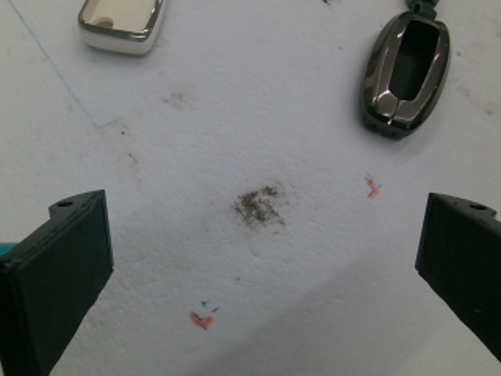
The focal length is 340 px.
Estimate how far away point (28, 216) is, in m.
0.15
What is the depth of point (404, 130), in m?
0.17
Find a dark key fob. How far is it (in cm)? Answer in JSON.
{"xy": [409, 60], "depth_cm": 18.3}
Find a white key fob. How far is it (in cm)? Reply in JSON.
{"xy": [118, 22], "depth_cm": 18.4}
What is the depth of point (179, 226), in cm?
14.8
